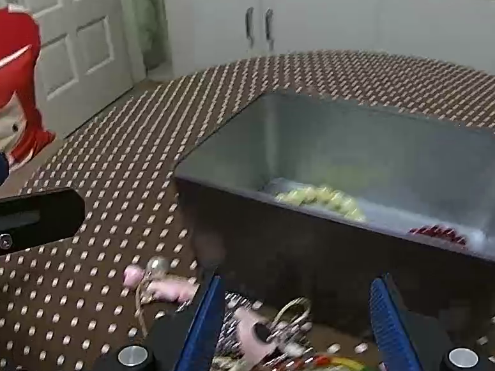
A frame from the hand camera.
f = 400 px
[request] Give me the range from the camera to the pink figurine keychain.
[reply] 18.3 cm
